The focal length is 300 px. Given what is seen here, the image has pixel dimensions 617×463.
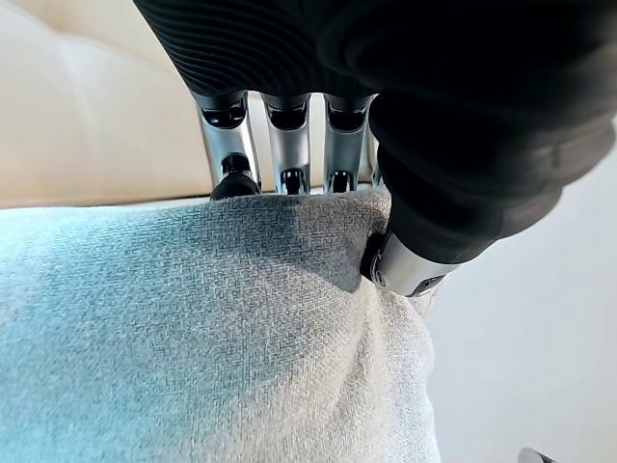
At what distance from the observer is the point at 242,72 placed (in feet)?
0.27

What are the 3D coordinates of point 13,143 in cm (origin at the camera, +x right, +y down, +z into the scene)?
(-33.7, -11.6, 32.9)

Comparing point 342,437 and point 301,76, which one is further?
point 342,437

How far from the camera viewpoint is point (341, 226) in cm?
9.3

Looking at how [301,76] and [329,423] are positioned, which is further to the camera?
[329,423]

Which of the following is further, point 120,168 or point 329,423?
point 120,168

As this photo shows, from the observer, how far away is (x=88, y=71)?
41.8 centimetres

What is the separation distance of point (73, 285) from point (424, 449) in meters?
0.15

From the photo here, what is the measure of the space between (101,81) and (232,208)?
512 millimetres

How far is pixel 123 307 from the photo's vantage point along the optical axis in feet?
0.30

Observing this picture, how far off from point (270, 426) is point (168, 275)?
0.188 feet

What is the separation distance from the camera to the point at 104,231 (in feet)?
0.31

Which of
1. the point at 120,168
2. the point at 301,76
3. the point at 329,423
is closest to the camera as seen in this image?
the point at 301,76

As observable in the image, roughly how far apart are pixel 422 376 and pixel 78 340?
129 mm

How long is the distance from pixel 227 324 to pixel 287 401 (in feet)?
0.10

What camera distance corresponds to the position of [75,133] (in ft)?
1.31

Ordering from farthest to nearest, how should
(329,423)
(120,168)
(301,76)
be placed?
(120,168), (329,423), (301,76)

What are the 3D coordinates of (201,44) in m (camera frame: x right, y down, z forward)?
(-0.027, -0.048, 0.071)

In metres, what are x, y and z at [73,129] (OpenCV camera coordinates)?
(-0.322, -0.156, 0.398)

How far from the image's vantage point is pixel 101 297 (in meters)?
0.09

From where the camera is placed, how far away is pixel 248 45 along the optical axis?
0.07m

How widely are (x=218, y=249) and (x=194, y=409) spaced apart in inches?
2.09

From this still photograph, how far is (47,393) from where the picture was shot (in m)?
0.09
